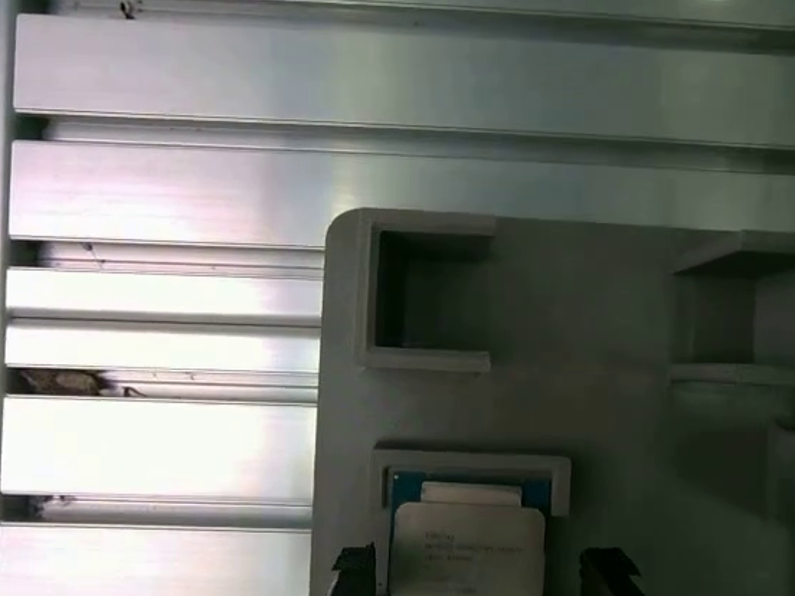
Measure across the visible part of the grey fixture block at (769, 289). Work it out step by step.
Physical size ≈ 3.9 cm
Endpoints: (767, 384), (771, 234)
Size in pixels = √((771 − 767)² + (384 − 234)²) = 150 px
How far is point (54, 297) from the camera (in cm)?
17.7
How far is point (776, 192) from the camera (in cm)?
18.4
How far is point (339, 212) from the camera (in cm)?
17.9
